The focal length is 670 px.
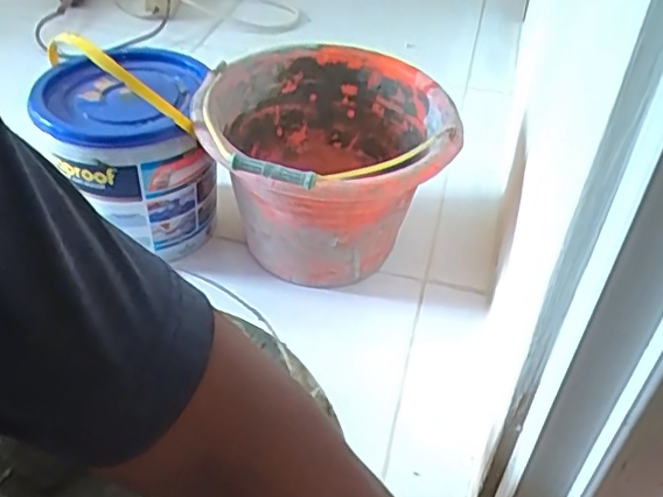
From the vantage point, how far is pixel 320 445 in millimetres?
296

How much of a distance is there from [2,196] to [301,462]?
0.16 metres

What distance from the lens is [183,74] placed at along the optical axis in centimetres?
79.8

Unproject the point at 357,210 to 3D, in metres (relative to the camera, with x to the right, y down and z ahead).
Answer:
(0.027, -0.038, 0.681)

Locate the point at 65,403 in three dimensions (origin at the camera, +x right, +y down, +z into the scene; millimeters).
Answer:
(-97, 57, 247)

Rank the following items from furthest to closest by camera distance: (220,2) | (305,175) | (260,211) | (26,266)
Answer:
(220,2) → (260,211) → (305,175) → (26,266)

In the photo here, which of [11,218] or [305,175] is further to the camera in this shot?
[305,175]

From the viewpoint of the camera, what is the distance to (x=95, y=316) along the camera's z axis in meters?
0.25

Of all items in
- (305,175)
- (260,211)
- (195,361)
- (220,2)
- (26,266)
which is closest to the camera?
(26,266)

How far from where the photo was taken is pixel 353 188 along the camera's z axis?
63.1 cm

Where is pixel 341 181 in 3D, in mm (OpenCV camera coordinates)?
(9, -63, 629)

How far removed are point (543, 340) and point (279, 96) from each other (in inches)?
20.74

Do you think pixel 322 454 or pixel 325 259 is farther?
pixel 325 259

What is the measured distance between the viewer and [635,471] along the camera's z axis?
0.42 meters

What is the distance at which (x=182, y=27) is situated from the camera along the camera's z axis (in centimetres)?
138.5

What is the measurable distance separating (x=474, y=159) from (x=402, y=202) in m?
0.68

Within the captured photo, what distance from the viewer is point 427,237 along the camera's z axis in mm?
869

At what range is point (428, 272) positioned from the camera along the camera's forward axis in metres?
0.84

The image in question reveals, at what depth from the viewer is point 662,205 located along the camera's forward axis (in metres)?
0.30

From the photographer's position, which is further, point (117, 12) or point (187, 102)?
point (117, 12)

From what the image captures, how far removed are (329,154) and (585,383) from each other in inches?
23.59

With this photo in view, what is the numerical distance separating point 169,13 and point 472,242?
0.84 metres

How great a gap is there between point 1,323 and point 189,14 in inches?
49.80
